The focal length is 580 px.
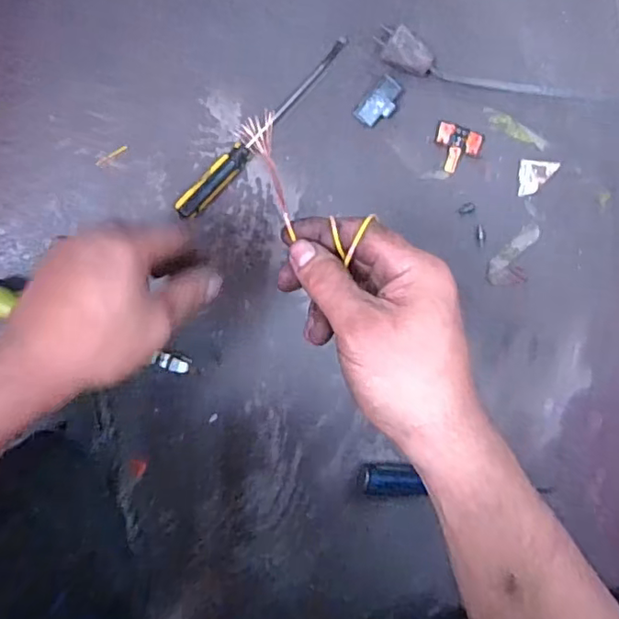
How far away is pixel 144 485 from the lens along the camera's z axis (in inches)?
21.41

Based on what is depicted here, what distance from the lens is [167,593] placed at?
1.842 ft

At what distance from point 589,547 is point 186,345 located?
0.458m

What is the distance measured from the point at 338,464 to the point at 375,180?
0.266m

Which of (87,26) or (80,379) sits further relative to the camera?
(87,26)

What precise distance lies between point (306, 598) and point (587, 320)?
37.9 cm

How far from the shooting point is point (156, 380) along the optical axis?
20.61 inches

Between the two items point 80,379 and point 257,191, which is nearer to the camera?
point 80,379

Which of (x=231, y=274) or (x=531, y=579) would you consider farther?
(x=231, y=274)

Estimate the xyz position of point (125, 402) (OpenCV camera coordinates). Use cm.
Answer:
(-16.0, 7.5, 51.9)

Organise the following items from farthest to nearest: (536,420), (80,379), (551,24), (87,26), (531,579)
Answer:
(536,420), (551,24), (87,26), (80,379), (531,579)

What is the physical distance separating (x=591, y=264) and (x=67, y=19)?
0.539m

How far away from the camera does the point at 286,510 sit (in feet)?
1.895

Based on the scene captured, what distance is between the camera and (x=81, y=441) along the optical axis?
47.5cm

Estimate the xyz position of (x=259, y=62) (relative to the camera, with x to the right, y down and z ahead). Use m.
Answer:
(-0.045, -0.222, 0.484)

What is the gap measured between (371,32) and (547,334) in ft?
1.119

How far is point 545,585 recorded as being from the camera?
27.0 centimetres

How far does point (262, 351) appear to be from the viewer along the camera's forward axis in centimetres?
53.8

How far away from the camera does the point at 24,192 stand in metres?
0.472

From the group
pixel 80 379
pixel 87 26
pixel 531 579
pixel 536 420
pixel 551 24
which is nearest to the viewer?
pixel 531 579

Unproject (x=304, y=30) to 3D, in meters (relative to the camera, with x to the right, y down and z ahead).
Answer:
(-0.005, -0.253, 0.484)

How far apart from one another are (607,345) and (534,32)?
0.319 metres

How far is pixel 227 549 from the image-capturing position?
0.574 m
